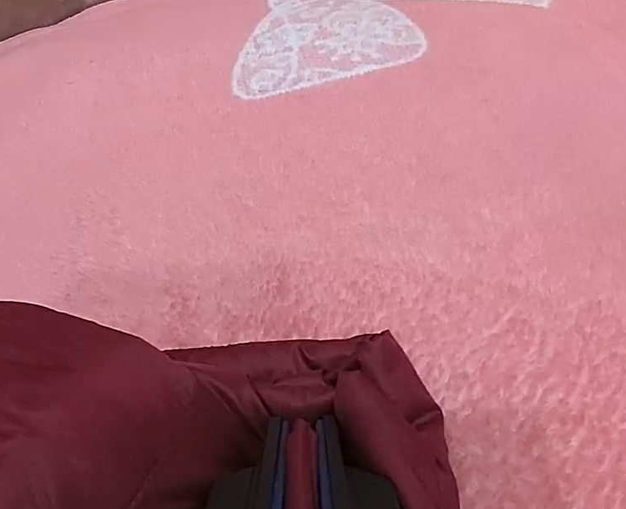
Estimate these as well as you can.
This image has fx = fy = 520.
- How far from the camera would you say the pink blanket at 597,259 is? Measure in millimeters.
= 146
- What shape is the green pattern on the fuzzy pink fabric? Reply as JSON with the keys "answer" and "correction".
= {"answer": "a rounded, petal-like shape with a lacy design inside", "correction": "the pattern is white, not green"}
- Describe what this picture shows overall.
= A fuzzy pink fabric with white lacy patterning near the top fills most of the view. A smooth, dark red cloth item lies over it at the bottom left and centre. The dark jaws of a gripper reach in from the bottom edge, with some of the dark red cloth between them.
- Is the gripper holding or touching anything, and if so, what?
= The gripper has a fold of the dark red cloth between its jaws.
